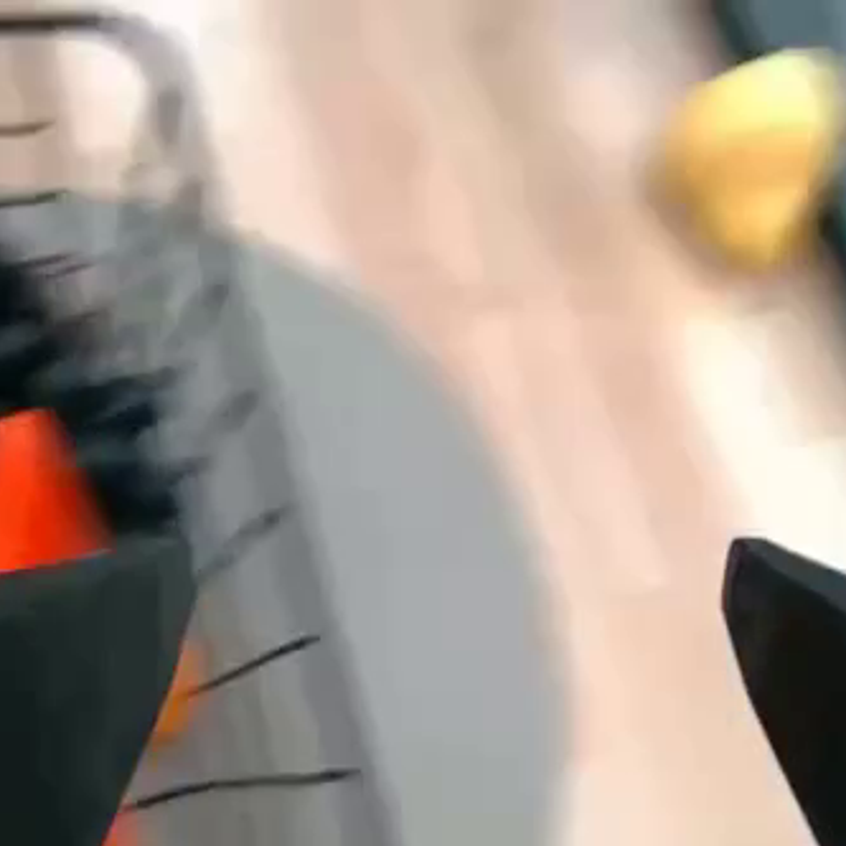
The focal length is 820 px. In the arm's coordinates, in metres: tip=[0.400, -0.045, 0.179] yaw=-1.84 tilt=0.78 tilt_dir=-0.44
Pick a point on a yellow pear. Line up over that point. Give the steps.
Yellow pear: at (763, 123)
Going straight down, the gripper lands at: (297, 726)
Error right in the picture ≈ 0.192 m
Error up in the picture ≈ 0.249 m
Picture right, in the arm's axes = (cos(yaw), sin(yaw)) = (cos(-1.84), sin(-1.84)) = (-0.266, -0.964)
Picture up, in the arm's axes = (-sin(yaw), cos(yaw)) = (0.964, -0.266)
Move = error right * picture right + error up * picture up = 0.192 * (-0.266, -0.964) + 0.249 * (0.964, -0.266) = (0.189, -0.251) m
Goal = tip + move = (0.400, -0.045) + (0.189, -0.251) = (0.589, -0.296) m
Distance to move = sqrt(0.189^2 + (-0.251)^2) = 0.314 m
Already lined up (within 0.02 m)? 0.314 >= 0.02, so no
